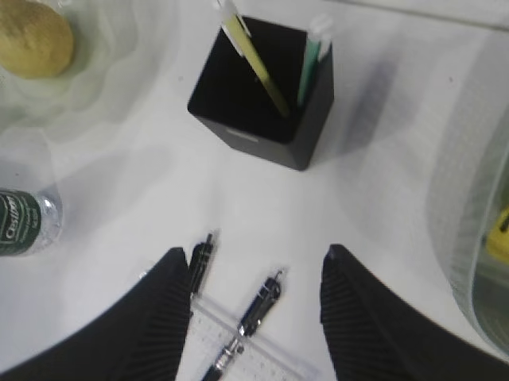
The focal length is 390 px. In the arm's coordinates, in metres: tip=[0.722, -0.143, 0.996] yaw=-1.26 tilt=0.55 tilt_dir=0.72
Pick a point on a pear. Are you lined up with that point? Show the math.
Pear: pixel (36, 35)
Where the gripper would land: (306, 222)
Error right in the picture ≈ -0.239 m
Error up in the picture ≈ 0.168 m
Picture right, in the arm's axes = (cos(yaw), sin(yaw)) = (cos(-1.26), sin(-1.26)) = (0.306, -0.952)
Picture up, in the arm's axes = (-sin(yaw), cos(yaw)) = (0.952, 0.306)
Move = error right * picture right + error up * picture up = -0.239 * (0.306, -0.952) + 0.168 * (0.952, 0.306) = (0.087, 0.279) m
Goal = tip + move = (0.722, -0.143) + (0.087, 0.279) = (0.809, 0.136) m
Distance to move = sqrt(0.087^2 + 0.279^2) = 0.292 m
Lined up (within 0.02 m)? 0.292 >= 0.02, so no
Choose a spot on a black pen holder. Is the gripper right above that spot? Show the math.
Black pen holder: pixel (231, 101)
Where the gripper would land: (306, 222)
Error right in the picture ≈ -0.054 m
Error up in the picture ≈ 0.095 m
Picture right, in the arm's axes = (cos(yaw), sin(yaw)) = (cos(-1.26), sin(-1.26)) = (0.306, -0.952)
Picture up, in the arm's axes = (-sin(yaw), cos(yaw)) = (0.952, 0.306)
Move = error right * picture right + error up * picture up = -0.054 * (0.306, -0.952) + 0.095 * (0.952, 0.306) = (0.074, 0.080) m
Goal = tip + move = (0.722, -0.143) + (0.074, 0.080) = (0.796, -0.063) m
Distance to move = sqrt(0.074^2 + 0.080^2) = 0.109 m
Lined up (within 0.02 m)? 0.109 >= 0.02, so no
